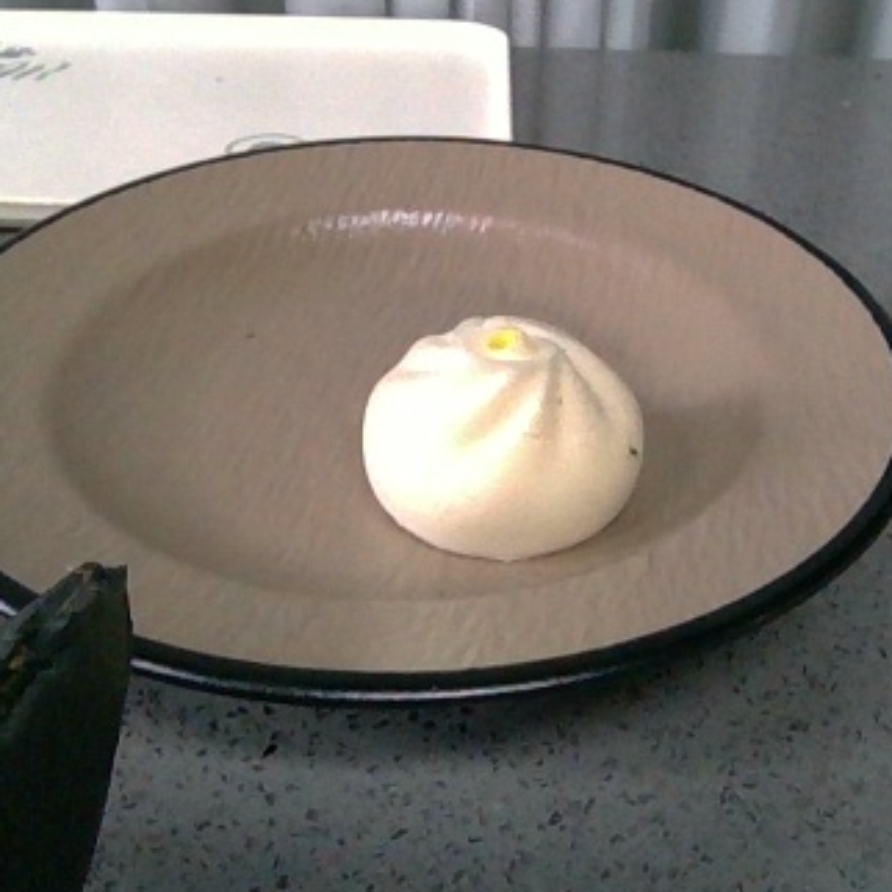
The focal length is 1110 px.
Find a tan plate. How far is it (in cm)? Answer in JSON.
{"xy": [134, 367], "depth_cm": 26.9}
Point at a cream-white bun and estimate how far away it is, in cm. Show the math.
Pixel: (505, 441)
Opposite edges: (365, 419), (642, 458)
Size in the image = sqrt((642 - 365)^2 + (458 - 419)^2) = 280 px
True size: about 5.6 cm
Depth = focal length * true size / size in the image = 1110 * 5.6 / 280 = 22.2 cm
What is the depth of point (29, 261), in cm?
27.6
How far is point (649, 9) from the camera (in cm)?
63.7
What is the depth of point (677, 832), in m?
0.19
